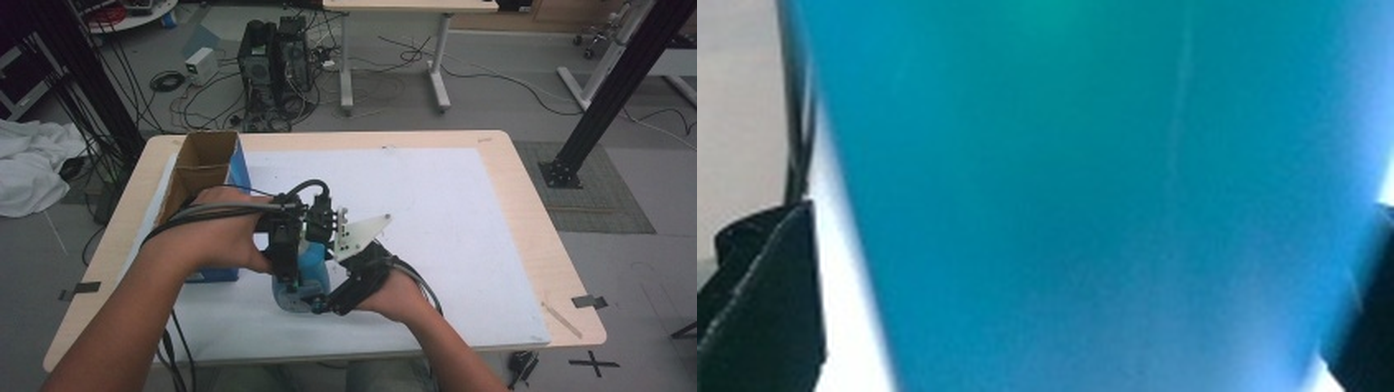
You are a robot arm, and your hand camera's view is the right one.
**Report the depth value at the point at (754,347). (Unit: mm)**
81

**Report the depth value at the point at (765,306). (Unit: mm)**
84

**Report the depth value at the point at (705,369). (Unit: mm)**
69

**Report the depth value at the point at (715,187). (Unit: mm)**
1345

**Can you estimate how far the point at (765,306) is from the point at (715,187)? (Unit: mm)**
1383

